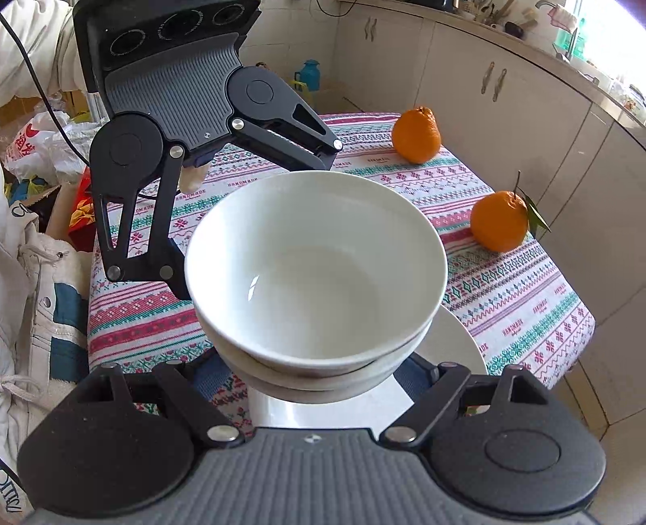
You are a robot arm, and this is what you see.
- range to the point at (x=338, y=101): 167.9 centimeters.
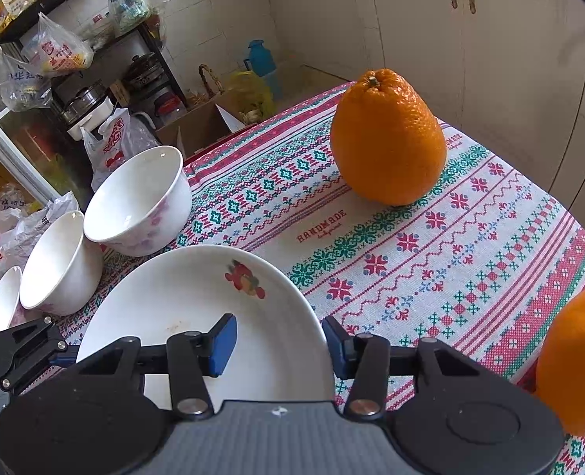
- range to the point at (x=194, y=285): 17.6 centimeters.
